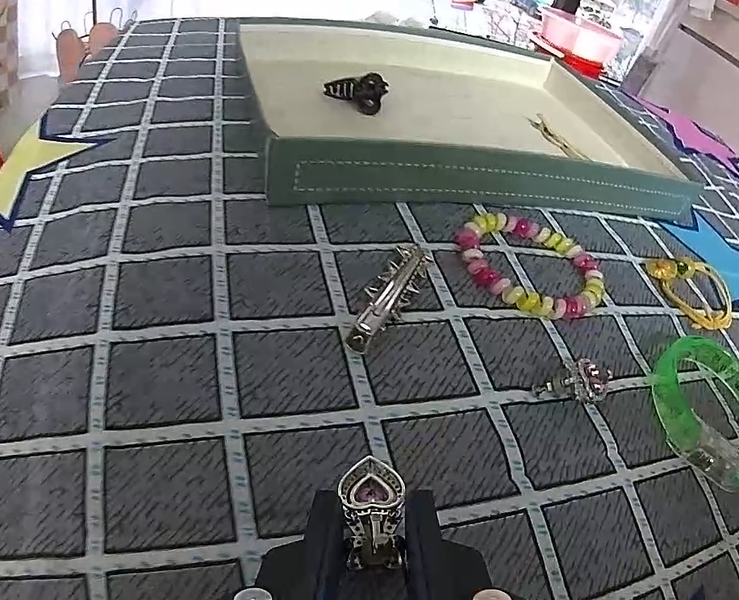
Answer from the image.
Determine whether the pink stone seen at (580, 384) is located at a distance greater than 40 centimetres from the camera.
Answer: No.
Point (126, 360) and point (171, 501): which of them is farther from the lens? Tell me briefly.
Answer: It's point (126, 360).
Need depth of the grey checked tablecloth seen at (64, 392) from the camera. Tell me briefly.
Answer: It's about 13.8 centimetres away.
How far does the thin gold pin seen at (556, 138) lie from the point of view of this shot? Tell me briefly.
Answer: About 33.5 centimetres.
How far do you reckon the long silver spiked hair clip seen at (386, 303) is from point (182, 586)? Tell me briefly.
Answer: Just about 11.6 centimetres.
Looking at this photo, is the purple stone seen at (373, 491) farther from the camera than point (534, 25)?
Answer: No.
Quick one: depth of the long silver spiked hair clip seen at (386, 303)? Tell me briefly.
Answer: Roughly 18.0 centimetres.
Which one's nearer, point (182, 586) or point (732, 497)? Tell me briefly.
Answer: Point (182, 586) sits closer.
